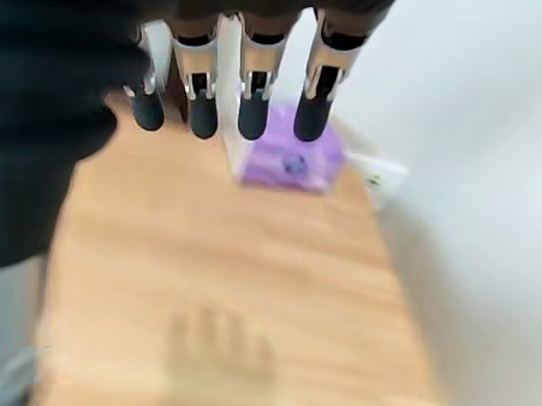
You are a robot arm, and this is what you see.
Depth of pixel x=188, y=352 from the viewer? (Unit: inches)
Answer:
About 15.3 inches from the camera.
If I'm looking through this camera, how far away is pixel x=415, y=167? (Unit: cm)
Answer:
I'd say 81.0 centimeters.
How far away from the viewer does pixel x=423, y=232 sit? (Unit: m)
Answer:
Around 0.780 meters.
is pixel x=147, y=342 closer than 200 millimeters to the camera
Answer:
nope
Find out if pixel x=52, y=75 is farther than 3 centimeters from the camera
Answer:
yep
